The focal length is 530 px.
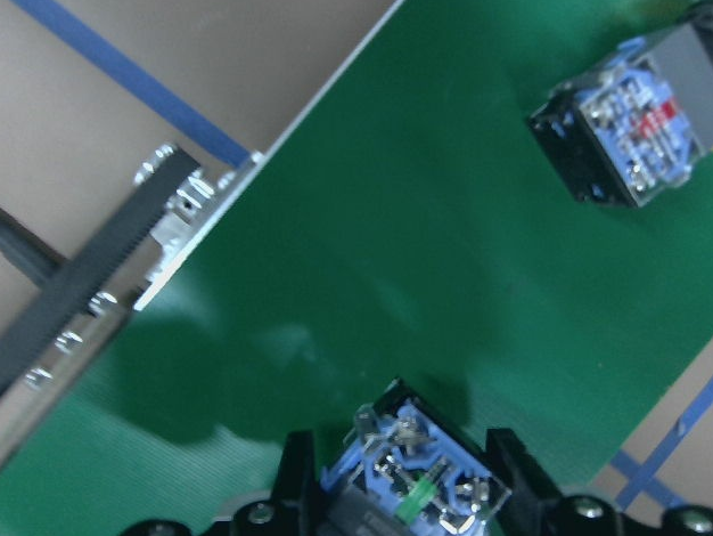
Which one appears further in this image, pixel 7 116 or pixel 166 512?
pixel 7 116

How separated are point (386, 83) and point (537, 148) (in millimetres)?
50

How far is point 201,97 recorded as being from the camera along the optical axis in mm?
207

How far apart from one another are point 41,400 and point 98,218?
0.276 feet

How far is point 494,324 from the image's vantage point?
0.17 metres

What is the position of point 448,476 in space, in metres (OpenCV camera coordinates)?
(0.022, 0.050, 0.128)

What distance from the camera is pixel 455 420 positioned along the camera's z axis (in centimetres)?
16.8

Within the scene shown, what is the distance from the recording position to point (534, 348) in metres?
0.17

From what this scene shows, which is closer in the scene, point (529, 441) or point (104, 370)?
point (104, 370)

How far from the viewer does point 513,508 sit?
121mm

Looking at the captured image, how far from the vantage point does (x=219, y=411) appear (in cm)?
15.5

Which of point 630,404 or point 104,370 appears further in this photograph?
point 630,404

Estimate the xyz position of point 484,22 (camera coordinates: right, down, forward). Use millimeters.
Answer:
(37, -71, 153)

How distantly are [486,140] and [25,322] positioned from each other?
5.75 inches

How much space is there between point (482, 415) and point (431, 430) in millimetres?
40

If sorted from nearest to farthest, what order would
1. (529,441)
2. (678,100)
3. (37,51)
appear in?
(678,100)
(529,441)
(37,51)

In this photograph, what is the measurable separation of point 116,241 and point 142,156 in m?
0.06

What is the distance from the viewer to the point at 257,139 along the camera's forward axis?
213 millimetres

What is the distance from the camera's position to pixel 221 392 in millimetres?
154

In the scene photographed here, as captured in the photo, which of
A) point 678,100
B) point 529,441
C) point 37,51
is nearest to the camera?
point 678,100

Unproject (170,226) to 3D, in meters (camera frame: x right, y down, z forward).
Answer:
(-0.061, -0.014, 0.173)

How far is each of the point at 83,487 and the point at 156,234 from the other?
77 mm

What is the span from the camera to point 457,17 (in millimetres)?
152
